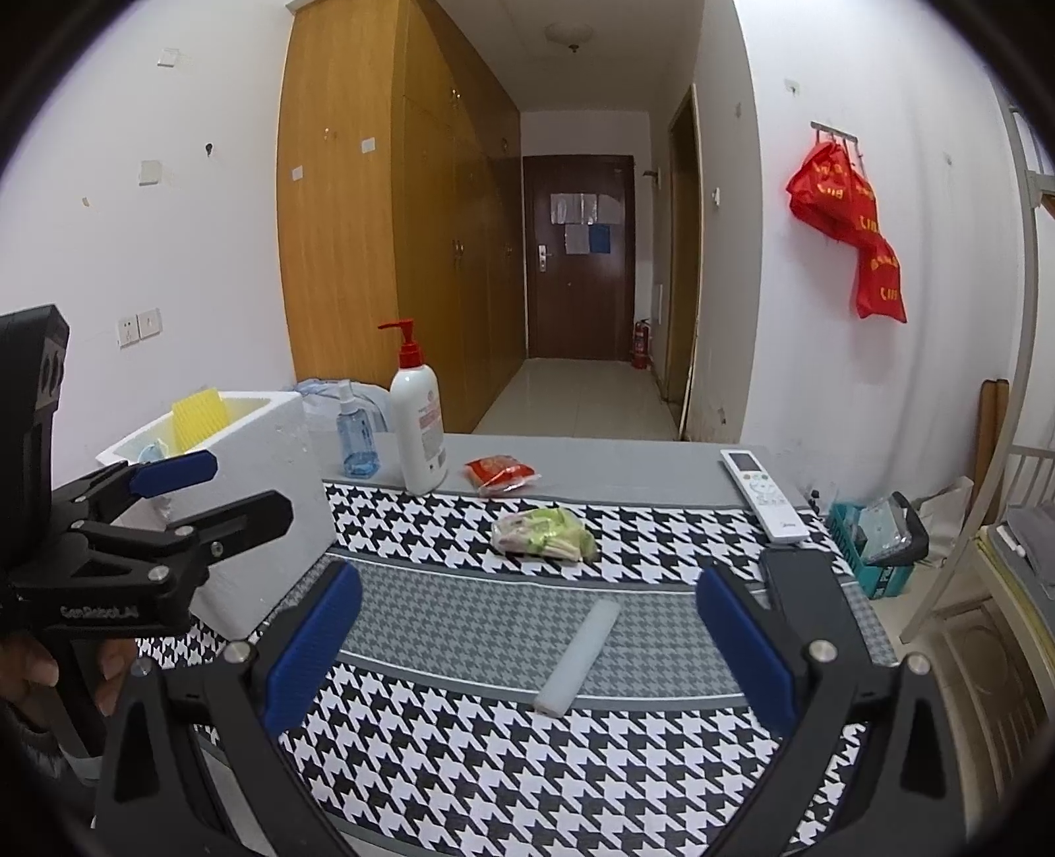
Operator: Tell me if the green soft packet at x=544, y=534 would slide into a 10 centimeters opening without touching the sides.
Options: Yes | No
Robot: Yes
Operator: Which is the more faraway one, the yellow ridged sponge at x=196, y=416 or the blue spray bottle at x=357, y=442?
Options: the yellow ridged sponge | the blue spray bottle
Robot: the blue spray bottle
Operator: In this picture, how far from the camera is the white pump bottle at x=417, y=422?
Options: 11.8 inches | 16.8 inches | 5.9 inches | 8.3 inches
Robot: 16.8 inches
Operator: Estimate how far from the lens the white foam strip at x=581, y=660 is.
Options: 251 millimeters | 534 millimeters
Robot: 251 millimeters
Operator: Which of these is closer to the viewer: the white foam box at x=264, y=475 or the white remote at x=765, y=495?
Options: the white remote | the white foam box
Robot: the white foam box
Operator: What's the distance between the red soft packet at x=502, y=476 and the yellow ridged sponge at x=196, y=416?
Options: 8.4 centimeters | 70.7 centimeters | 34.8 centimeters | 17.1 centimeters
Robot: 34.8 centimeters
